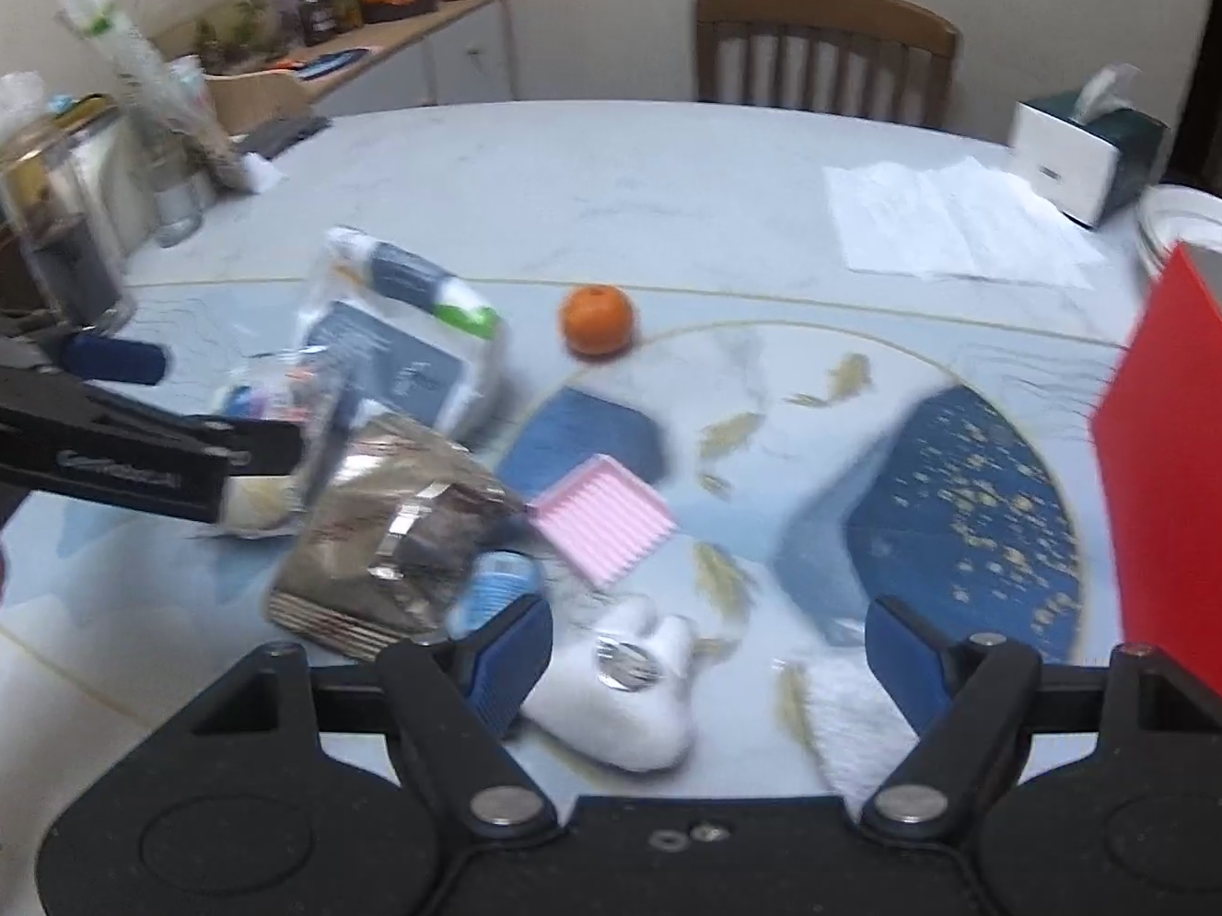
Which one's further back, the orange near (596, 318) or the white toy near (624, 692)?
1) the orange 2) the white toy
1
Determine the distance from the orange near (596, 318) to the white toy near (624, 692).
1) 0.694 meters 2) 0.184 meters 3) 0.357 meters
2
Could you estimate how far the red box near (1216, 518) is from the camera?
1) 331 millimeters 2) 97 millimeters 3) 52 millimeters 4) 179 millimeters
4
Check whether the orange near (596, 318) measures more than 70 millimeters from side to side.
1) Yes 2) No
2
